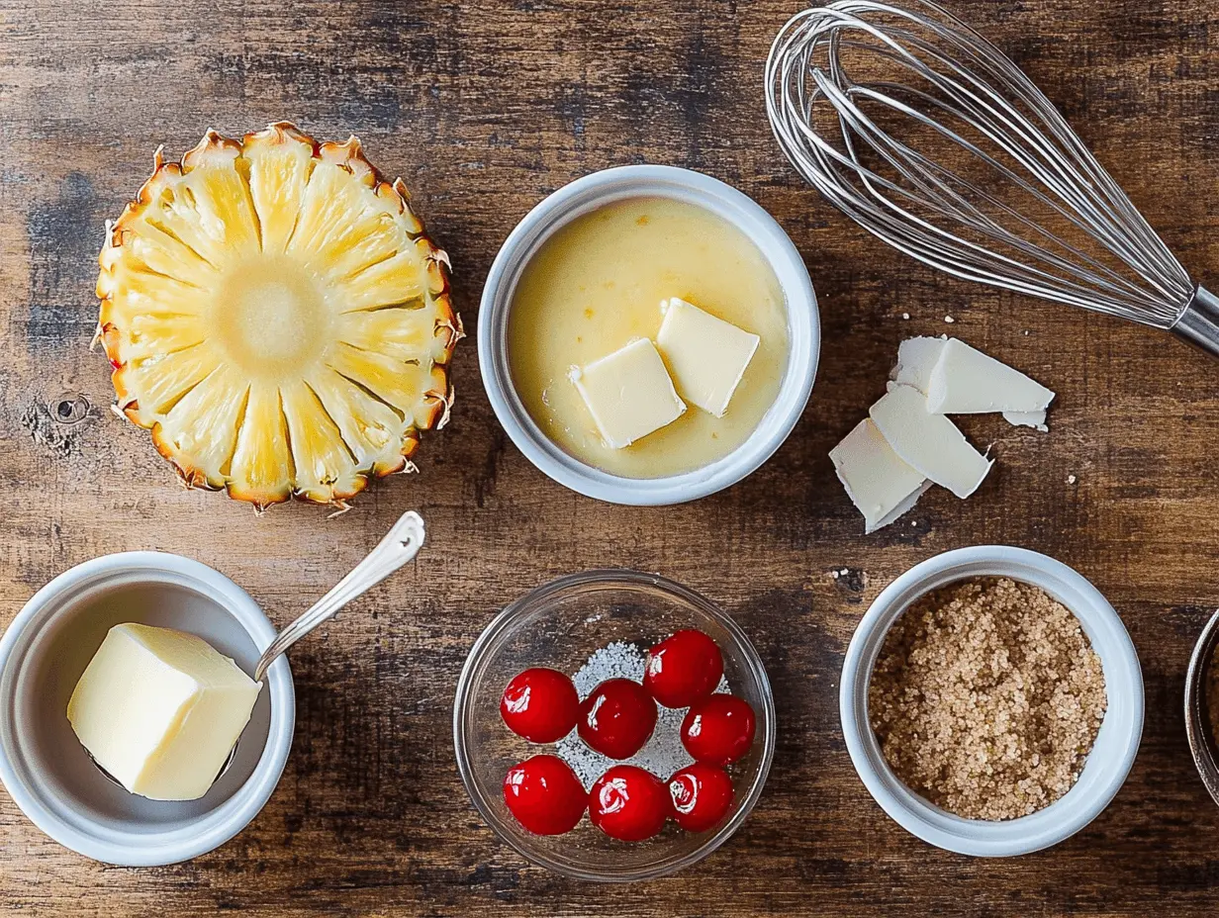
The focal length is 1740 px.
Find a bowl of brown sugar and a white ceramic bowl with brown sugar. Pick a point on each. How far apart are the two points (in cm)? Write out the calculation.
Bowl of brown sugar: at (991, 701), depth ≈ 52.4 cm
White ceramic bowl with brown sugar: at (1097, 760), depth ≈ 52.6 cm
Gap across the image ≈ 3.7 cm
Depth gap = 52.6 - 52.4 = 0.2 cm
Total distance = √(gap across the image² + depth gap²) = √(3.7² + 0.2²) = 3.7 cm
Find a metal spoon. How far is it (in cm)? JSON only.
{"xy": [335, 599], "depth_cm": 49.4}
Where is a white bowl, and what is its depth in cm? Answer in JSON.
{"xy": [593, 200], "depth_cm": 52.3}
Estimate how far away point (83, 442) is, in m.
0.542
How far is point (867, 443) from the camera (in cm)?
53.9
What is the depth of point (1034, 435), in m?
0.545
